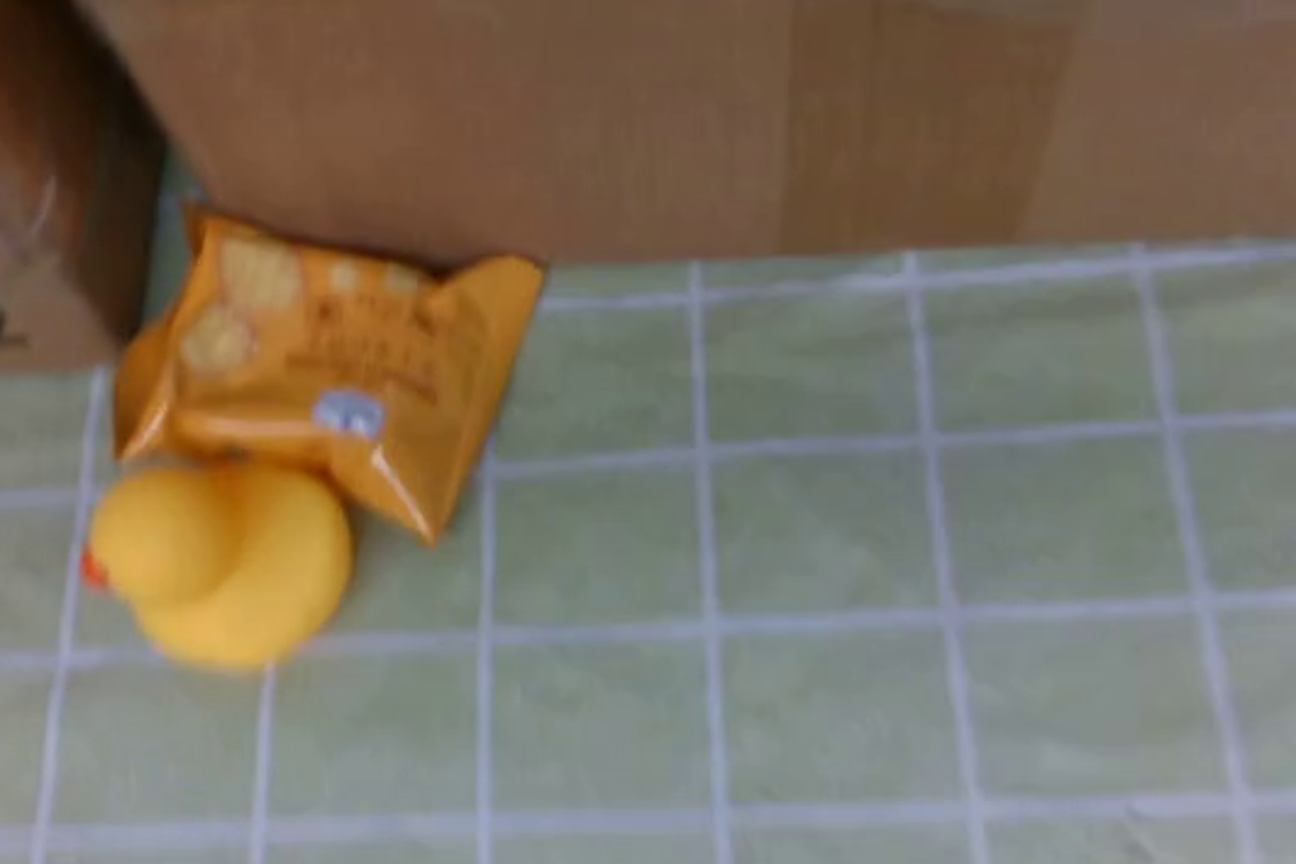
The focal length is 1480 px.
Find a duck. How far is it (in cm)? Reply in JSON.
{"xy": [225, 555], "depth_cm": 31.4}
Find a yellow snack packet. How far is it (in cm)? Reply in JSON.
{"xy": [360, 369], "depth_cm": 32.9}
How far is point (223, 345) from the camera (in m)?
0.335
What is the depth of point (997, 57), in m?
0.280
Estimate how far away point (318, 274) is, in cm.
33.8
